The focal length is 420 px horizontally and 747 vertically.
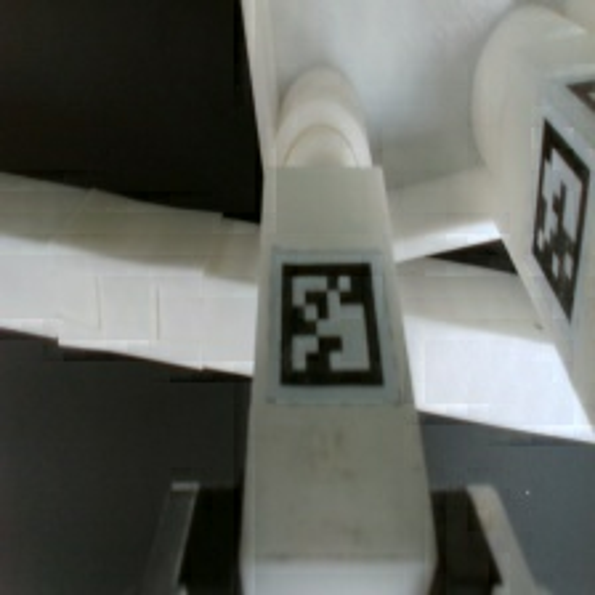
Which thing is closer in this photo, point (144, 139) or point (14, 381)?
point (144, 139)

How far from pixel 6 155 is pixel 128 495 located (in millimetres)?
98

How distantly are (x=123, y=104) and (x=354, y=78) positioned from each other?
85 millimetres

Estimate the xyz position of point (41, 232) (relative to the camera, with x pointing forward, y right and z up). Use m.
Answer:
(0.139, -0.086, 0.011)

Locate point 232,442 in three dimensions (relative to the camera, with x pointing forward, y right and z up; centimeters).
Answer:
(19.0, -3.1, -3.8)

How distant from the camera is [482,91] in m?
0.122

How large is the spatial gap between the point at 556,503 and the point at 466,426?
0.050 metres

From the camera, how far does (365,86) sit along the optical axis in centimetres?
12.6

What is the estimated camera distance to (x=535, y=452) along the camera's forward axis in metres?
0.185

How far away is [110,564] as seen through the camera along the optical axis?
21.2 centimetres

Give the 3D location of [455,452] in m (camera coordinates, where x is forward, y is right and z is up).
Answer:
(0.187, 0.068, -0.040)

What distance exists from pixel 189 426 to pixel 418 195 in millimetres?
116

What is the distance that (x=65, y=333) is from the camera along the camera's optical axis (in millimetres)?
142

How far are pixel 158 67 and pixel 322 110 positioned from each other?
0.226 ft

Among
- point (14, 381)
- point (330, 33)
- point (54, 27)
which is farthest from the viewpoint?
point (14, 381)

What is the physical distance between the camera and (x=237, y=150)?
6.14 inches

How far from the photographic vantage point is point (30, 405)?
0.621 ft

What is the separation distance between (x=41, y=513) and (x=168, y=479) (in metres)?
0.067

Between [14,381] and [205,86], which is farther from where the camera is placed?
[14,381]

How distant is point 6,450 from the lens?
19.7 centimetres

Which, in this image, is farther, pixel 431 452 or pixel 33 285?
pixel 431 452

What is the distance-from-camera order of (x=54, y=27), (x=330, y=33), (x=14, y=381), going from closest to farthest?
(x=330, y=33) < (x=54, y=27) < (x=14, y=381)

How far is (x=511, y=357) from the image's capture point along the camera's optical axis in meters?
0.139
